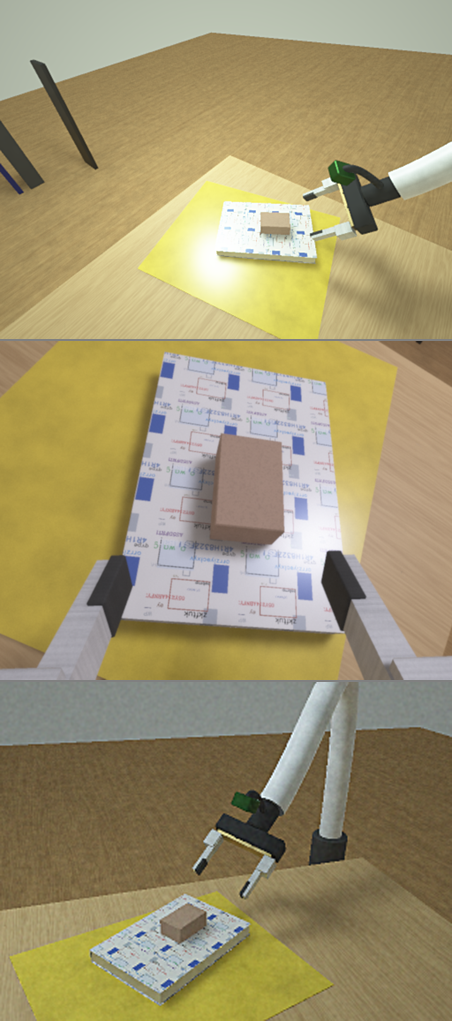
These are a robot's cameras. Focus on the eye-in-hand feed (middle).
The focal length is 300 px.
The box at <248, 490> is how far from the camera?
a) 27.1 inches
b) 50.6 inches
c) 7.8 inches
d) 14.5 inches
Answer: c) 7.8 inches
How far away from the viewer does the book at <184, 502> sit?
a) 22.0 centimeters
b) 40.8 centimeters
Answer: a) 22.0 centimeters
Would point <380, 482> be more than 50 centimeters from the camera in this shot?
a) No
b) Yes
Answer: a) No
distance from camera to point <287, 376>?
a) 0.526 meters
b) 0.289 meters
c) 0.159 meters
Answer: b) 0.289 meters
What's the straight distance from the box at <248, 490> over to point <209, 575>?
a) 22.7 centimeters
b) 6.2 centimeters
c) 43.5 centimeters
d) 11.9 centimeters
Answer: b) 6.2 centimeters
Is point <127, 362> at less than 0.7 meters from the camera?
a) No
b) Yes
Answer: b) Yes
